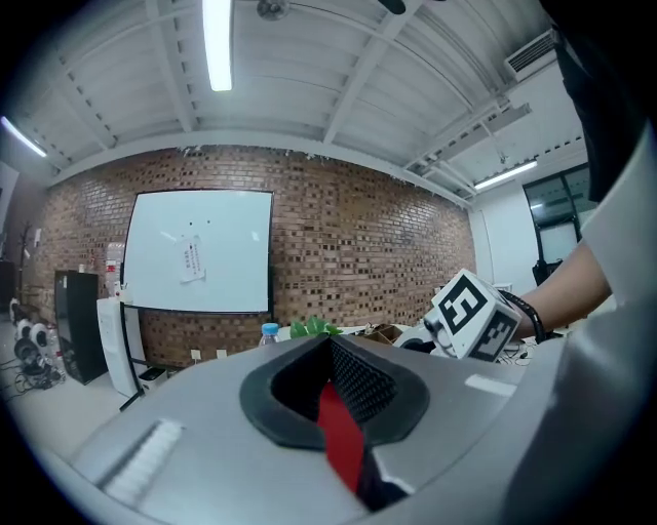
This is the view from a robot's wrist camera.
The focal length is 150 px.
please estimate depth for point [407, 127] approximately 155 centimetres
I need to know which of point [293, 149] and point [273, 193] is farther from the camera. point [293, 149]
between point [397, 198] and point [372, 311] which is further from camera point [397, 198]
I want to know how far point [273, 193] is from point [407, 127]. approximately 197 centimetres
So how far away from us is point [278, 305] in this picture? approximately 132 centimetres
Estimate depth: point [419, 338]. approximately 20 centimetres
